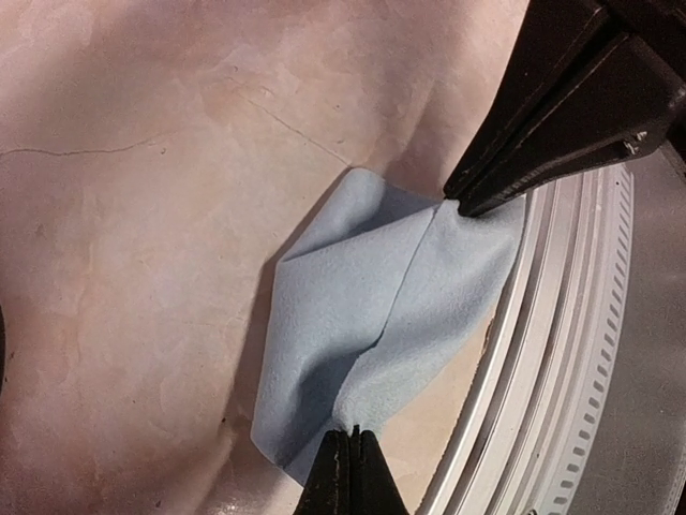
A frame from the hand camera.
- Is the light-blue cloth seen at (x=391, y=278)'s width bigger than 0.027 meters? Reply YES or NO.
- YES
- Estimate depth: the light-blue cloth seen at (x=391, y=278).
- 0.112 meters
